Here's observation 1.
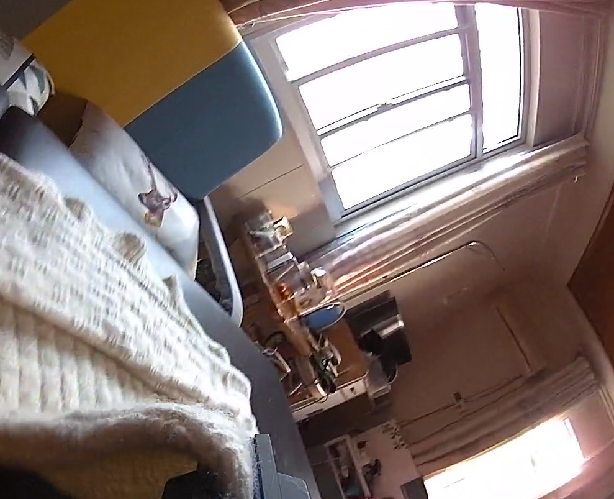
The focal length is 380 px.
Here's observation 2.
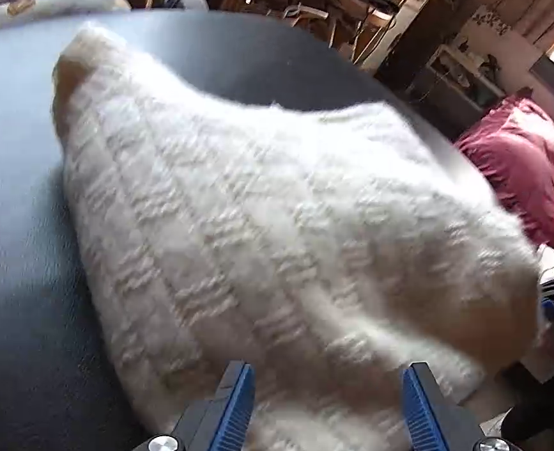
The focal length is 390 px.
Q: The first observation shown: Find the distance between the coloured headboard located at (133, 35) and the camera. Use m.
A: 0.78
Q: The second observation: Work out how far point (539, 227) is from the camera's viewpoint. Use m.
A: 0.80
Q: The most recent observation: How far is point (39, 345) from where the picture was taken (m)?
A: 0.17
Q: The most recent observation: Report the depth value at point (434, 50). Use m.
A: 2.38
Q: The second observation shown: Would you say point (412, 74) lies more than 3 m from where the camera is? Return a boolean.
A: false
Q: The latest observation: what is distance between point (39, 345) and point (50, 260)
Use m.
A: 0.05
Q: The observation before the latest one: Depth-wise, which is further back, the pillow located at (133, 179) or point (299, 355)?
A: point (299, 355)
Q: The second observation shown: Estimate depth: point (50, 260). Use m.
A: 0.20
